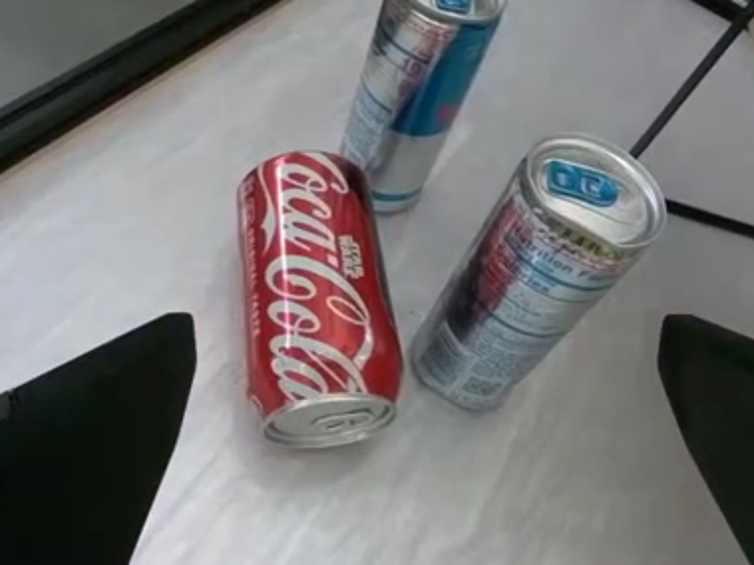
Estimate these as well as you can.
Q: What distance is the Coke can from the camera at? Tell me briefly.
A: Looks like 25.0 centimeters.
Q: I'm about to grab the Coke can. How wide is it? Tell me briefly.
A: 5.7 centimeters or so.
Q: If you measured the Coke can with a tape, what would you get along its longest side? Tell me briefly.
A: close to 12.7 centimeters
